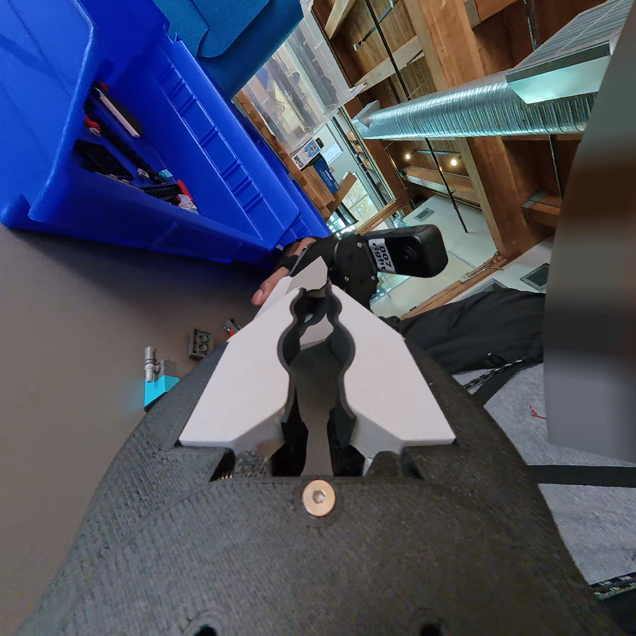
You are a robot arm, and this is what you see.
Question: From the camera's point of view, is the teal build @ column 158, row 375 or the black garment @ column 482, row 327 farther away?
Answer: the black garment

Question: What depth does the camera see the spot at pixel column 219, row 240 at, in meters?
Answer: 0.217 m

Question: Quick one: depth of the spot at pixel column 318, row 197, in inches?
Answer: 61.2 in

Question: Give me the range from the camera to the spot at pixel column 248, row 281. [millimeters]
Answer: 334 mm

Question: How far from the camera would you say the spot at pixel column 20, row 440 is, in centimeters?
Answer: 9.3 cm

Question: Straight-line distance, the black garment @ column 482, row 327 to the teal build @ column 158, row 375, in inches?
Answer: 17.3 in

